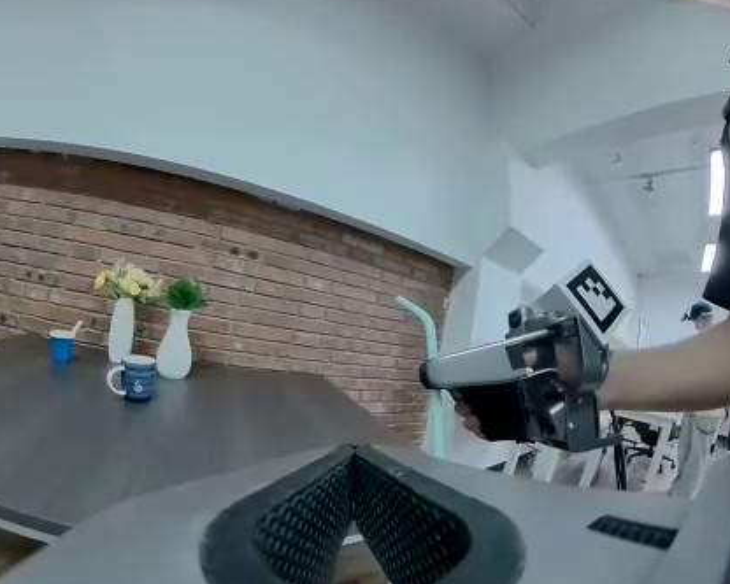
| the point at (400, 528) camera range | 2.7 inches |
| depth reading for the point at (416, 518) | 2.6 inches |
| the point at (525, 374) camera depth | 6.9 inches |
